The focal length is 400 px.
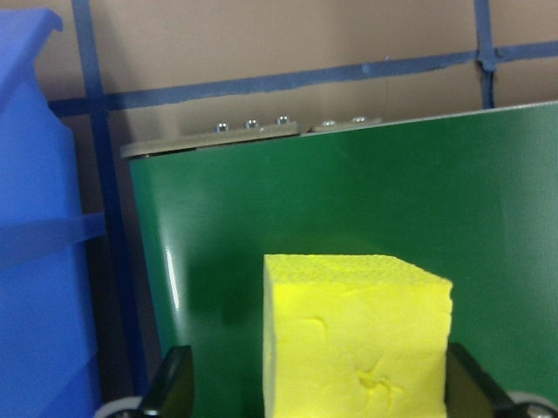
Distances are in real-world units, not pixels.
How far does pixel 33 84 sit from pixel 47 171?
0.135 feet

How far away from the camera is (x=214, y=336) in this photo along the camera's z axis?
0.188 meters

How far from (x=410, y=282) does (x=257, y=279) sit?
0.249 feet

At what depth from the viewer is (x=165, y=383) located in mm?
116

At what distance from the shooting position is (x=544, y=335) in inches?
7.68

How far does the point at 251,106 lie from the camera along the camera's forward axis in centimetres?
24.9

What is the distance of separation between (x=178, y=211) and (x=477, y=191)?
13.9 centimetres

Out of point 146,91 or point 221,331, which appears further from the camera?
point 146,91

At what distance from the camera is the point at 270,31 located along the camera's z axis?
24.6 cm

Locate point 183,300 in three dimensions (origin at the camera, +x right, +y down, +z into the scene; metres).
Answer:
(-0.046, 0.042, 0.186)

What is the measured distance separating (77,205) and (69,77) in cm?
7.9

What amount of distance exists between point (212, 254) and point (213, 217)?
0.017m

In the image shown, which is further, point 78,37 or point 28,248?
point 78,37

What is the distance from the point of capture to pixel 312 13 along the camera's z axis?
0.810 ft

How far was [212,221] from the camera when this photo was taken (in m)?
0.184

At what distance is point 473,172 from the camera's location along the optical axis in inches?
7.44

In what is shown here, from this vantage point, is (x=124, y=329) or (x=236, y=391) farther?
(x=124, y=329)

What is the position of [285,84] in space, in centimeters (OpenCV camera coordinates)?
(0.2, -7.7, 25.0)

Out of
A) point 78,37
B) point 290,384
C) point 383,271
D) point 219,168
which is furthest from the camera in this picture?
point 78,37

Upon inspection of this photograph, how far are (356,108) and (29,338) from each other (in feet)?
0.687

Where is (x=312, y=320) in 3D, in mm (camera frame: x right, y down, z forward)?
(10, 36, 131)

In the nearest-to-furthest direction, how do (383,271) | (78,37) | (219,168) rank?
(383,271), (219,168), (78,37)

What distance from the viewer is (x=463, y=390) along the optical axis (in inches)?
4.78
